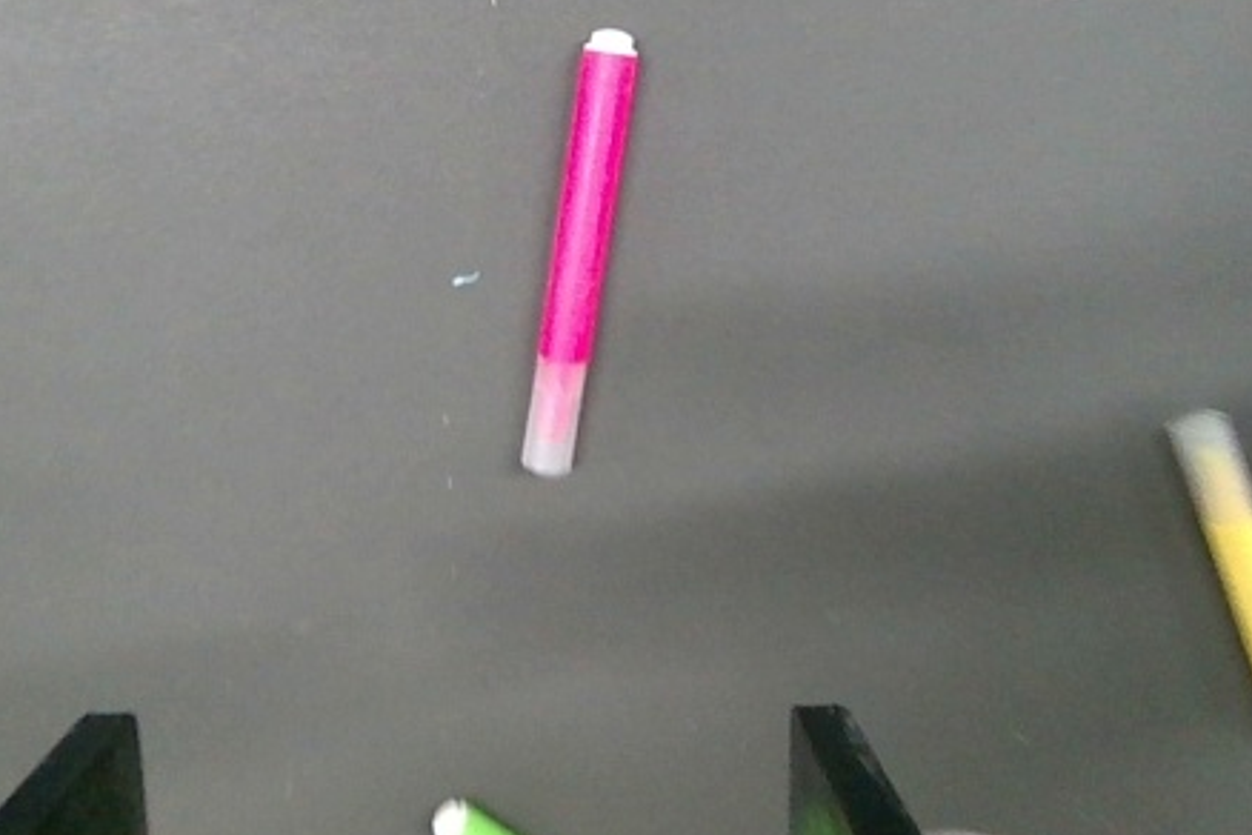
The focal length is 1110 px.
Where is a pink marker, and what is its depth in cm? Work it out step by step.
Location: (610, 64)
Opposite edges: (547, 476), (614, 29)
Size in pixels = sqrt((614 - 547)^2 + (476 - 29)^2) = 452 px
Physical size ≈ 13.8 cm
Distance from the camera = focal length * physical size / size in pixels = 1110 * 13.8 / 452 = 33.9 cm
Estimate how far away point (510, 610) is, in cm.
36.5
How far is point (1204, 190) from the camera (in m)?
0.341
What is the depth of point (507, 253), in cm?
34.0
